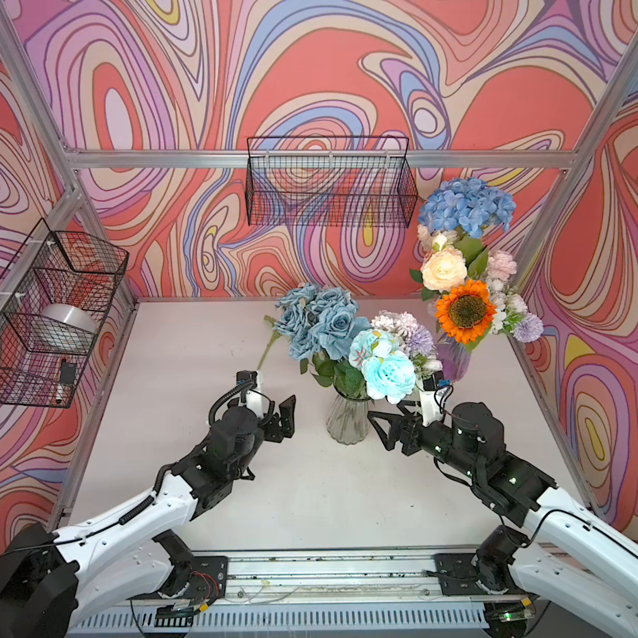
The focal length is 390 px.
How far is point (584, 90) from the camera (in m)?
0.848
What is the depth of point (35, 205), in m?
0.838
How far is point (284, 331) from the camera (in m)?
0.704
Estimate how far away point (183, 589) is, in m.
0.714
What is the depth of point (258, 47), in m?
0.787
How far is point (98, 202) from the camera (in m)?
1.013
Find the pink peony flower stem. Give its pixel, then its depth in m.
(501, 266), 0.858 m
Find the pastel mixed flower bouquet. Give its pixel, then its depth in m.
(511, 316), 0.792 m
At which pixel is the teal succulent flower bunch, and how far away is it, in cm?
(318, 323), 66.9 cm
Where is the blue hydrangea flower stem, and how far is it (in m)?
(471, 206), 0.752 m
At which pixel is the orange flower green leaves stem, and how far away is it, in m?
(466, 313), 0.680 m
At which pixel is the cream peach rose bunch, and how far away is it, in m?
(450, 260), 0.726 m
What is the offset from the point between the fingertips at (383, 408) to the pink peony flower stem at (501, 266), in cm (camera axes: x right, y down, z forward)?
27.9, -29.5, 9.4
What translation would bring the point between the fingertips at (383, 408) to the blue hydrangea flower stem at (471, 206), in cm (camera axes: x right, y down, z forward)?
16.8, -39.2, -1.2
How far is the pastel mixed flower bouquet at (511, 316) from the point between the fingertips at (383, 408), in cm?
32.4
